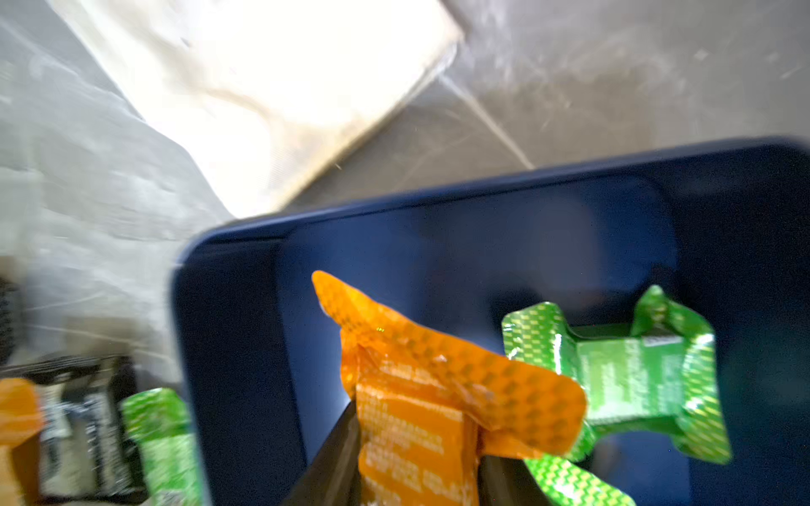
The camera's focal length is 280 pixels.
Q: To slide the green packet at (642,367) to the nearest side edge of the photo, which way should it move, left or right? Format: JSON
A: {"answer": "right"}
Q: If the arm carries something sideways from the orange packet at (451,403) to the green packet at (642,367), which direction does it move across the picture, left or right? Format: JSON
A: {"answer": "right"}
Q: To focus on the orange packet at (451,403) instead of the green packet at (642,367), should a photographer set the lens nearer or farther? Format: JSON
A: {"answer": "nearer"}
